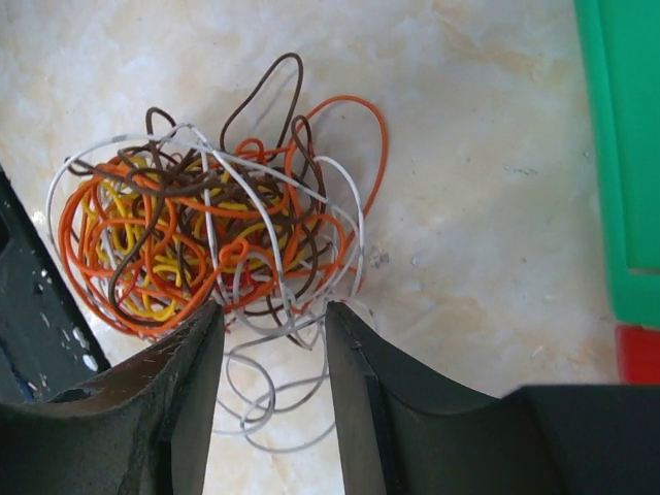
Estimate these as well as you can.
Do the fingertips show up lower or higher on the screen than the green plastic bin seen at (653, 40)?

Lower

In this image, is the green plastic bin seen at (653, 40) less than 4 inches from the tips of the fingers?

Nope

